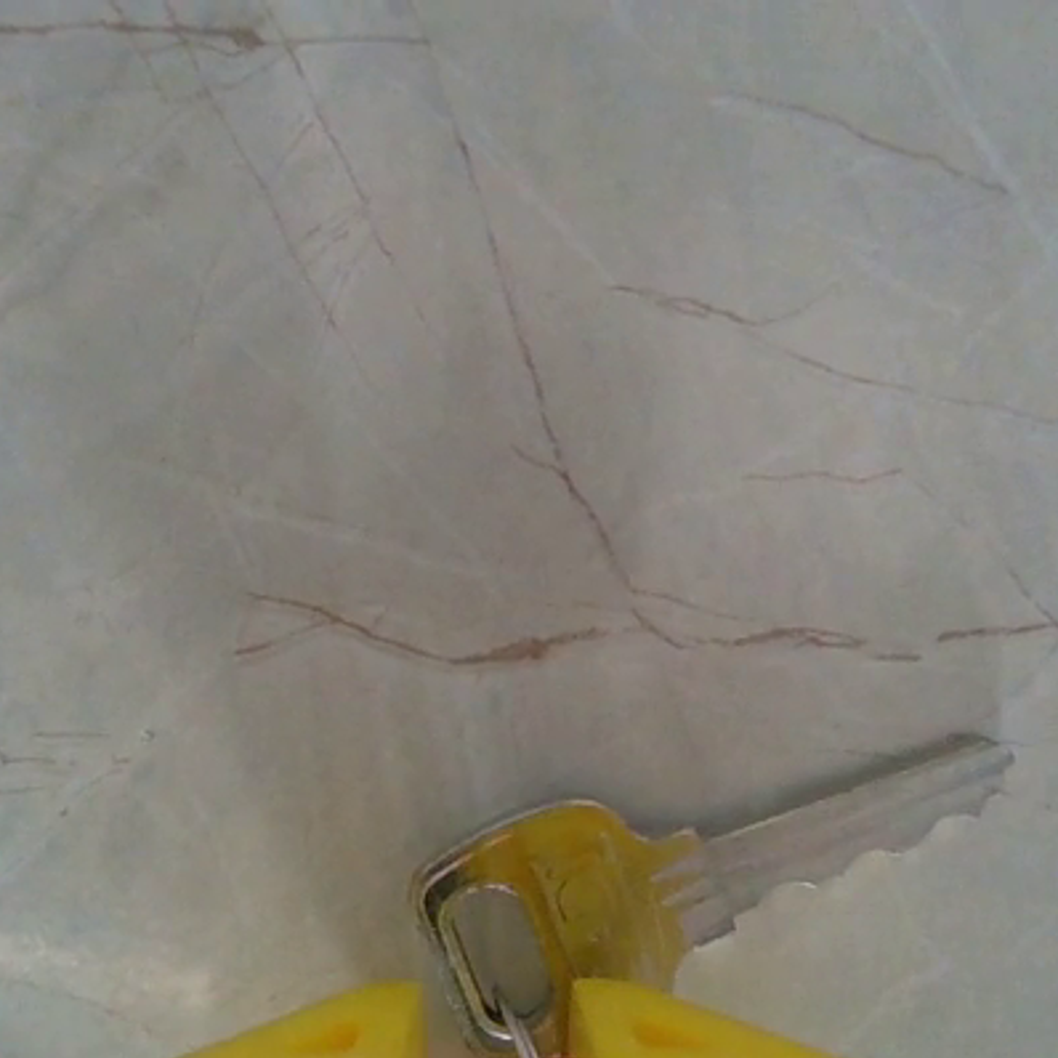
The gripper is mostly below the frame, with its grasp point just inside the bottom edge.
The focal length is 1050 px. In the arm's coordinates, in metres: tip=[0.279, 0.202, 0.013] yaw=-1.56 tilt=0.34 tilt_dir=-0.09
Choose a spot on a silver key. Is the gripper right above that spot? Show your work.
Silver key: pixel (812, 846)
Going straight down, the gripper lands at: (495, 1029)
Gap right in the image ~ 0.028 m
Gap up in the image ~ 0.017 m
Image right, in the arm's axes = (cos(yaw), sin(yaw)) = (cos(-1.56), sin(-1.56)) = (0.011, -1.000)
Image up, in the arm's axes = (-sin(yaw), cos(yaw)) = (1.000, 0.011)
Move = gap right * image right + gap up * image up = 0.028 * (0.011, -1.000) + 0.017 * (1.000, 0.011) = (0.017, -0.028) m
Target = tip + move = (0.279, 0.202) + (0.017, -0.028) = (0.296, 0.174) m
Distance to move = sqrt(0.017**2 + (-0.028)**2) = 0.033 m
Lined up (within 0.02 m)? 0.033 >= 0.02, so no
